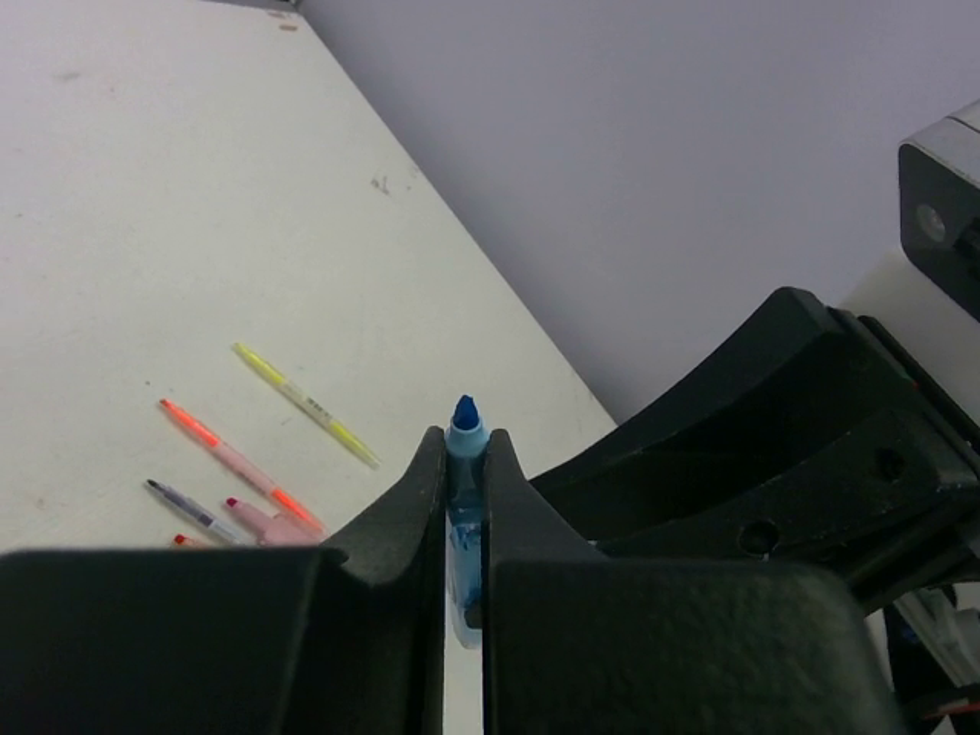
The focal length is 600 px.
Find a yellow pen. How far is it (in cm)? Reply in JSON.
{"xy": [256, 363], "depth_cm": 44.8}
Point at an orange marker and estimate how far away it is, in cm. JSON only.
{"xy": [236, 463], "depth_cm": 39.8}
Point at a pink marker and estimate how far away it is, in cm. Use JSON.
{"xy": [273, 532], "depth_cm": 38.9}
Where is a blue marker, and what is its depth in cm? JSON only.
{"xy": [467, 437], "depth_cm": 13.3}
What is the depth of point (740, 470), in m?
0.180
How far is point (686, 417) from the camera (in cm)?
16.9
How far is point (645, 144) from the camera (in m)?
0.681
